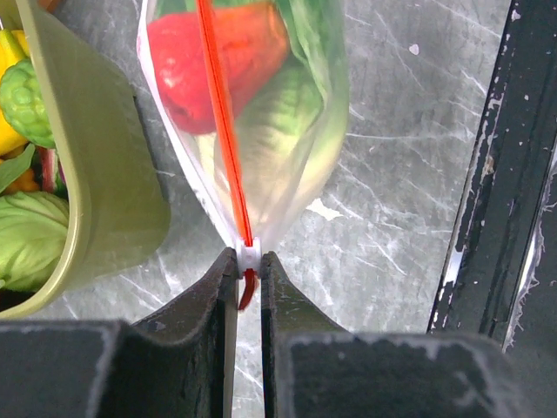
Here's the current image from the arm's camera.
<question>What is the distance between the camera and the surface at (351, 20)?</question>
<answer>Depth: 37.7 cm.</answer>
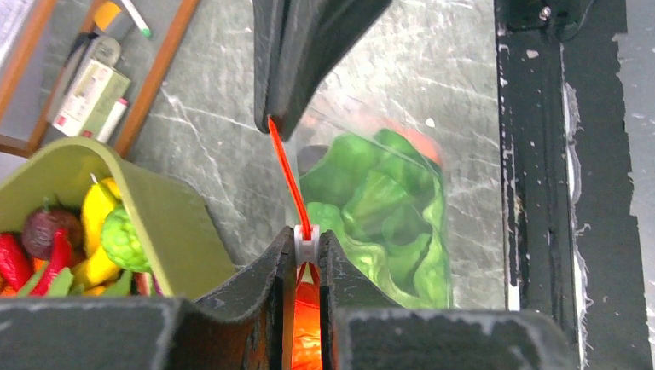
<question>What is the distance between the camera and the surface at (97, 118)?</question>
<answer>Depth: 51.4 cm.</answer>
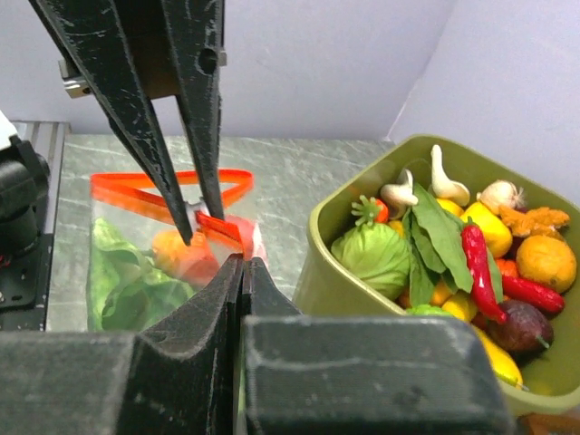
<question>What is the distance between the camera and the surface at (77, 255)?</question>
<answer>Depth: 48.9 cm.</answer>
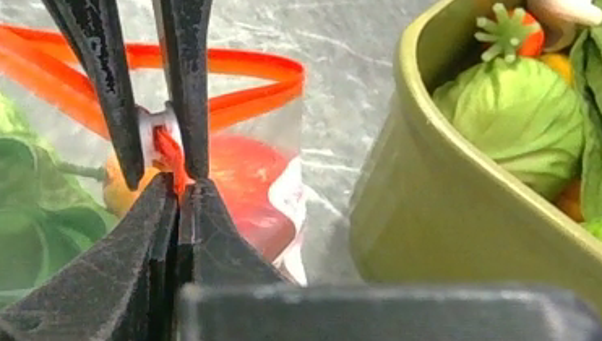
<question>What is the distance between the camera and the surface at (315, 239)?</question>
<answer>Depth: 49.4 cm.</answer>
